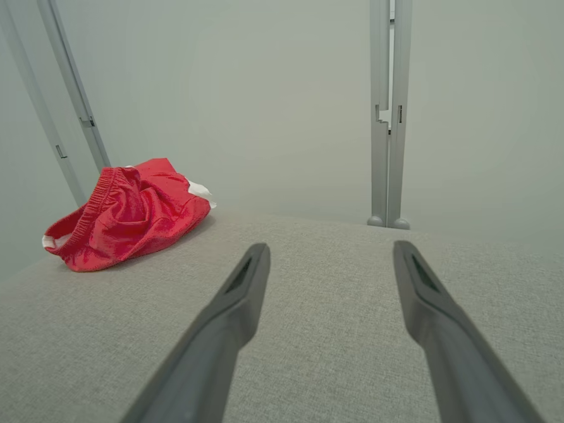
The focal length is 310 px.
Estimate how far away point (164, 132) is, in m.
0.95
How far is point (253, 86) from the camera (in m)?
0.76
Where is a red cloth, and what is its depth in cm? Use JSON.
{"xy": [141, 210], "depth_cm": 43.2}
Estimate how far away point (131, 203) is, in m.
0.42
